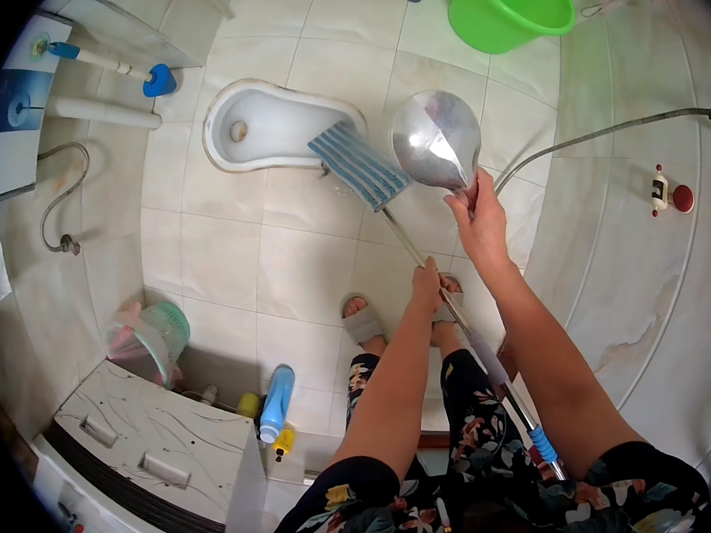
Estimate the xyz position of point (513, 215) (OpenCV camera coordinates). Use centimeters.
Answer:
(55.5, -17.8, 84.3)

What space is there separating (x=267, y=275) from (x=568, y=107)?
1.22m

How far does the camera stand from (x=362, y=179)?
637mm

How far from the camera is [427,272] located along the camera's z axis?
0.54 m

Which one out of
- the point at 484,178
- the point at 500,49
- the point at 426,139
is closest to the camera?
the point at 426,139

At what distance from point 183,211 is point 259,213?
0.29 meters

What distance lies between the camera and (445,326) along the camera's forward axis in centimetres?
81.6

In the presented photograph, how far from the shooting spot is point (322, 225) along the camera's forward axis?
826mm

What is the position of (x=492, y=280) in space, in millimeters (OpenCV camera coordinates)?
(179, 20, 328)

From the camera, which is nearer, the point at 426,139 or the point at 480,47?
the point at 426,139

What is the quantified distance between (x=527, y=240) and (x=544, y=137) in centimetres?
39.2

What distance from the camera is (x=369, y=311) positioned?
0.88 meters

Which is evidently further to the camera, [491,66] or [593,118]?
[491,66]

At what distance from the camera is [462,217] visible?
0.36m

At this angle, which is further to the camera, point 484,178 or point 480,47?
point 480,47

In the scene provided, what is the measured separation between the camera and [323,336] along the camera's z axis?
934mm

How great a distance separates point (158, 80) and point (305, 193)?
24.50 inches

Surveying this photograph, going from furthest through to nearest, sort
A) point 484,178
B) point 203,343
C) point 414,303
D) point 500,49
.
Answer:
point 203,343
point 500,49
point 414,303
point 484,178

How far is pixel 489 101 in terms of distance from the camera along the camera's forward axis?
0.69 m

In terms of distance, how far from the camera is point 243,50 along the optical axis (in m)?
0.63

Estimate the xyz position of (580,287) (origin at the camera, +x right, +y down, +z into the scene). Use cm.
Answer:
(63.9, 7.1, 59.1)

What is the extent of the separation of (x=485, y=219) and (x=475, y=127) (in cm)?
12.7

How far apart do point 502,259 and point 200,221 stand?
86.3 cm
